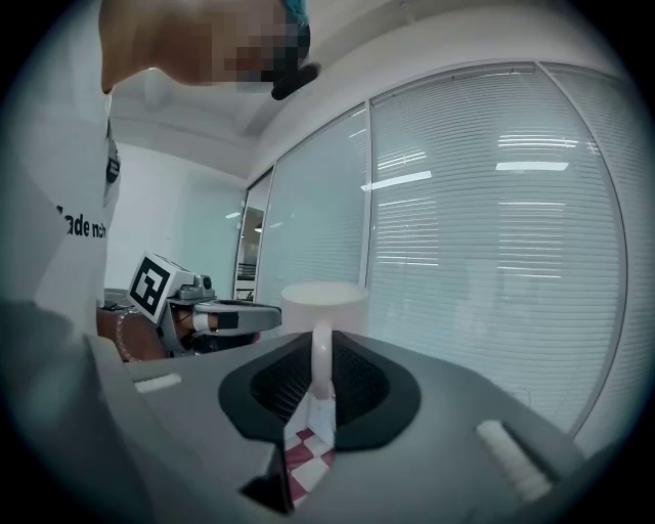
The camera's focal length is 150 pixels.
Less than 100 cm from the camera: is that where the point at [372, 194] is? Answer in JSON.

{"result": true}

